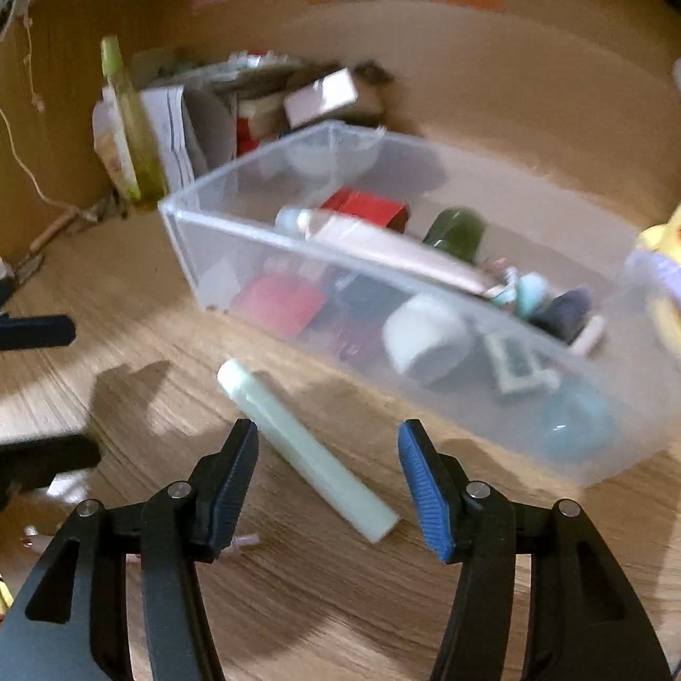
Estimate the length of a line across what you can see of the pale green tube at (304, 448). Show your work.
Physical size: about 1.5 cm
Endpoints: (290, 464), (315, 438)
Size in pixels = sqrt((315 - 290)^2 + (464 - 438)^2) = 36 px
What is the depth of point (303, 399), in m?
0.16
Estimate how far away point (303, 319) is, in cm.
14.8
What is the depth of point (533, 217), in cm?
17.7
